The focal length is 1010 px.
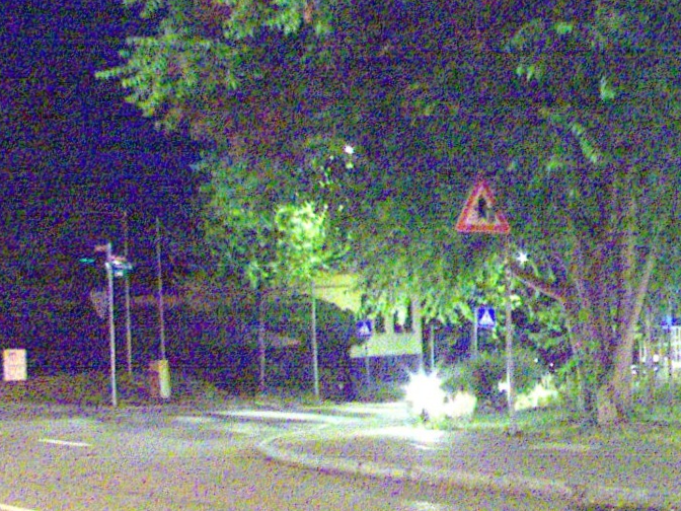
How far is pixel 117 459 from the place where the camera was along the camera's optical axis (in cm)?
1359

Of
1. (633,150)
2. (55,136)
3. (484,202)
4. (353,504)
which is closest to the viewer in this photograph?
(353,504)

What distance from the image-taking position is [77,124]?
3483 cm

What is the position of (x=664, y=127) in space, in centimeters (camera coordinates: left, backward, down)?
(-330, -1008, -129)

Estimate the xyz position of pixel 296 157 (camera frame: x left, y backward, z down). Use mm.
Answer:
(478, -12660, -1133)

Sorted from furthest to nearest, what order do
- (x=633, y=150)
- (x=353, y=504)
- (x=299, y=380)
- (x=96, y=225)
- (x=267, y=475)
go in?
(x=299, y=380) > (x=96, y=225) > (x=267, y=475) > (x=633, y=150) > (x=353, y=504)

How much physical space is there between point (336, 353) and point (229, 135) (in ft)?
98.4

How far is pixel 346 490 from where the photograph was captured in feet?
32.6

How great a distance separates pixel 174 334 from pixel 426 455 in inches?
1335

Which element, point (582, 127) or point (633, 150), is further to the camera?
point (633, 150)

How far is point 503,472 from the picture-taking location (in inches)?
374

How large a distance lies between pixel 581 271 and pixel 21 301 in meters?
24.3

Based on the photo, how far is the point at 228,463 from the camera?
506 inches

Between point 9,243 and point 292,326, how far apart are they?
1180 cm

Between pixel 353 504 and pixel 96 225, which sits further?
pixel 96 225

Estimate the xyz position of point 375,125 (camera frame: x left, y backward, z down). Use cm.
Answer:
(-46, -1262, -153)

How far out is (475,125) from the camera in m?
12.0

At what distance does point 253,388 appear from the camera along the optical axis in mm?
39061

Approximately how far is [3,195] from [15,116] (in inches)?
93.0

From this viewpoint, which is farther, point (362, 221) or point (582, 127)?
point (362, 221)

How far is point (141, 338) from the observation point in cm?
4505

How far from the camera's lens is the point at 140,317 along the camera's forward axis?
45206 mm

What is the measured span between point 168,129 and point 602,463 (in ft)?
19.5
